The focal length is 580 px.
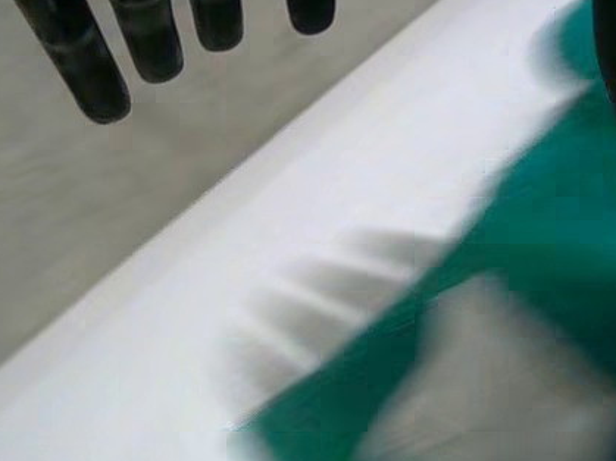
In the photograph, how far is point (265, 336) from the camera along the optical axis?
0.805 feet

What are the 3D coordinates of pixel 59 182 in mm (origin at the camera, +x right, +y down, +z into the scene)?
(-237, -46, 554)

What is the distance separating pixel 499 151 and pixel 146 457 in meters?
0.19

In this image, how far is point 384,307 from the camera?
0.677 ft

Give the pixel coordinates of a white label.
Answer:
(497, 419)

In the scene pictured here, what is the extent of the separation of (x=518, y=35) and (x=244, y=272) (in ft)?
0.75

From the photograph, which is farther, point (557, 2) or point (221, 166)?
point (221, 166)

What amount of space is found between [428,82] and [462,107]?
0.310 ft

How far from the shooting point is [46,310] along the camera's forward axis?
0.56 m

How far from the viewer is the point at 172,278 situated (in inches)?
15.94

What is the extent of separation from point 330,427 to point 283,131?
1.581 ft

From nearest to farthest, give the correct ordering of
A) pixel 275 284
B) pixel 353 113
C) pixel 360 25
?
pixel 275 284
pixel 353 113
pixel 360 25

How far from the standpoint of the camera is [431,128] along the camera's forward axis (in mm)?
325

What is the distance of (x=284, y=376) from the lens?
0.696 ft

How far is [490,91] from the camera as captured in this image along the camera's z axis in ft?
1.02

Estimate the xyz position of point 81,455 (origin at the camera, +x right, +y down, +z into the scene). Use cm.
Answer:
(-10.0, 10.0, 25.8)

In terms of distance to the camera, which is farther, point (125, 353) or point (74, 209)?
point (74, 209)

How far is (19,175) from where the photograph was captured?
1.773 feet
